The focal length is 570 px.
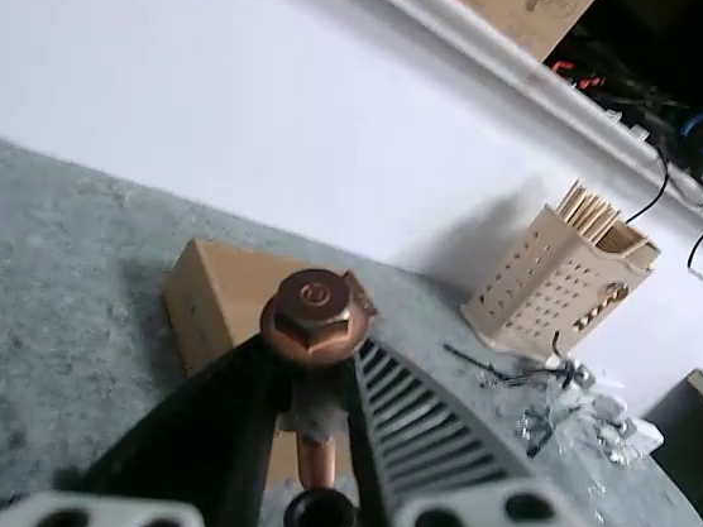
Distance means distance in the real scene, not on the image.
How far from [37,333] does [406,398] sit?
0.886ft

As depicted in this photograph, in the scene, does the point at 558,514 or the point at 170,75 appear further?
the point at 170,75

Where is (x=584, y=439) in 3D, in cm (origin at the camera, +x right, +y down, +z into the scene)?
(22.4, 16.9, 56.2)

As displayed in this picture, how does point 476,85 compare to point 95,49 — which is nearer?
point 95,49

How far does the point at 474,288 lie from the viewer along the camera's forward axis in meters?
0.739

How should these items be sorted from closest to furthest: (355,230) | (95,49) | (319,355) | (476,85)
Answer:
(319,355)
(95,49)
(476,85)
(355,230)

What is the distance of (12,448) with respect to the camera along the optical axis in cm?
24.8

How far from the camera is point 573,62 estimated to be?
27.00 inches

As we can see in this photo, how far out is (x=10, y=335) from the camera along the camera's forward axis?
0.295 m

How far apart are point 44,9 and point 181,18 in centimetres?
9.2

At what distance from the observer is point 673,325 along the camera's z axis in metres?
0.931

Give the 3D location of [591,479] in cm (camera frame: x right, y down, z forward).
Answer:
(21.1, 19.1, 51.8)

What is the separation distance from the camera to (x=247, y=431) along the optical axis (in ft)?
0.316

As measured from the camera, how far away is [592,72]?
0.685 meters

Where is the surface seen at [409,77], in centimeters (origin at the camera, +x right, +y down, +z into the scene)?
(5.2, -16.9, 51.5)

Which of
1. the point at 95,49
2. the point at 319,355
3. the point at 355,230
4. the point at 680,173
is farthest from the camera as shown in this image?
the point at 680,173

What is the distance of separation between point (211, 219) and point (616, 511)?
432 millimetres

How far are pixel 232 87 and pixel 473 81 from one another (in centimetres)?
23.0

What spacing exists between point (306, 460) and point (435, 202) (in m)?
0.508

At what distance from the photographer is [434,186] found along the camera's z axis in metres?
0.609

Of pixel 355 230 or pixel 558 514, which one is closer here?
pixel 558 514

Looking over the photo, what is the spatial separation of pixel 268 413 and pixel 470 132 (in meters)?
0.518

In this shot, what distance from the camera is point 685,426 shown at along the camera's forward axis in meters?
1.118
